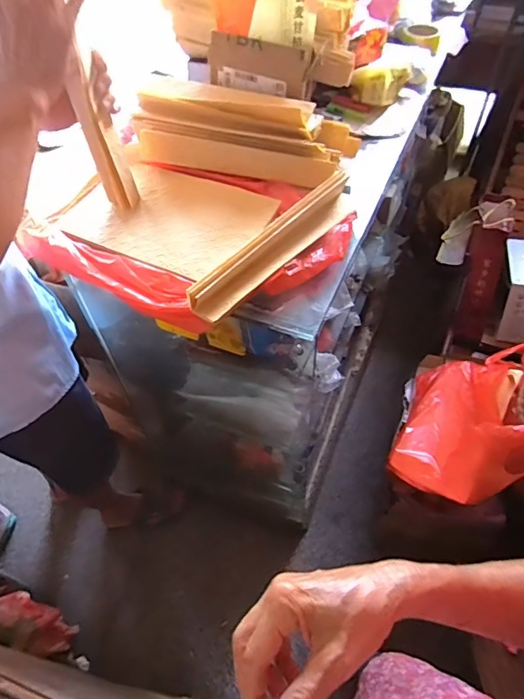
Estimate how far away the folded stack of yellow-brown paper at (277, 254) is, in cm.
66.4
